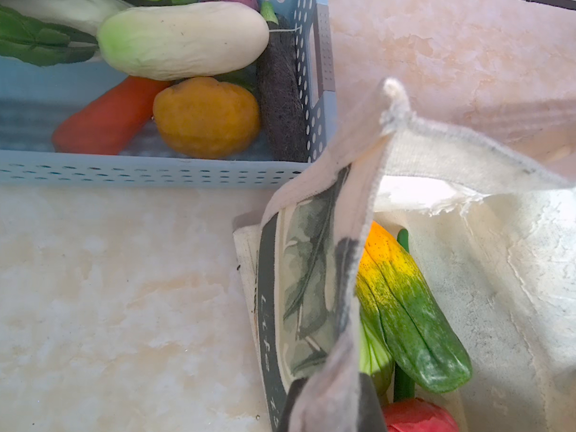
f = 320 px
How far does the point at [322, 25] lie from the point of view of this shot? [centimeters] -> About 28 cm.
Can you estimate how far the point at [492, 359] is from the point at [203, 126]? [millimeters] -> About 281 mm.
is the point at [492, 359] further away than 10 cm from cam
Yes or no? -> Yes.
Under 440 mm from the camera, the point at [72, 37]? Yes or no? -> Yes.
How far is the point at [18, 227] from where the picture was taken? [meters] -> About 0.28 m.
